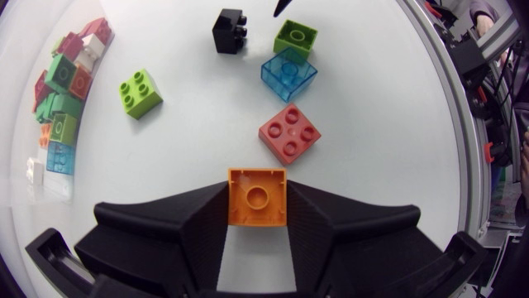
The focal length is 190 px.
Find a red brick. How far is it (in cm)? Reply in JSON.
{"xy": [289, 133], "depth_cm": 12.5}
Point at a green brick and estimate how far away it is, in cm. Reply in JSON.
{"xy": [297, 38], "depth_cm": 15.3}
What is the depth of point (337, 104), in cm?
15.1
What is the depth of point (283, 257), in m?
0.118
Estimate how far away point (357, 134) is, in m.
0.144
